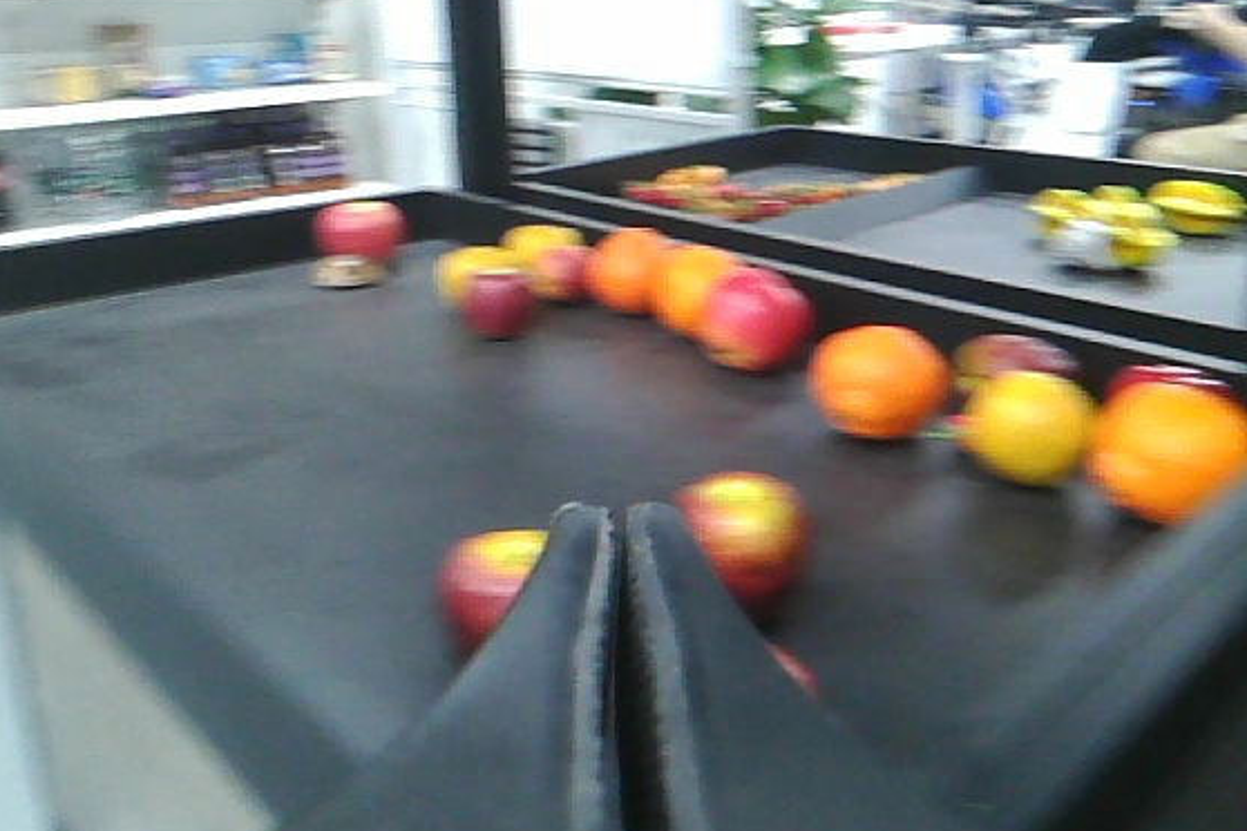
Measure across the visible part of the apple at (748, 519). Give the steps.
Real size ~ 7.1 cm
Edges: (719, 474), (791, 585)
Size in pixels = sqrt((791 - 719)**2 + (585 - 474)**2) = 132 px
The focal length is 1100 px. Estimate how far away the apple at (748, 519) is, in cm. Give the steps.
Distance from the camera = focal length * real size / size in pixels = 1100 * 7.1 / 132 = 59.2 cm
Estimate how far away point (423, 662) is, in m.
0.59
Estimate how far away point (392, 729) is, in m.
0.52
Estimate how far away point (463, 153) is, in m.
1.51
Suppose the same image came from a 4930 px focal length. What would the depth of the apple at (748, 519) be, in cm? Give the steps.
Distance from the camera = focal length * real size / size in pixels = 4930 * 7.1 / 132 = 265.2 cm
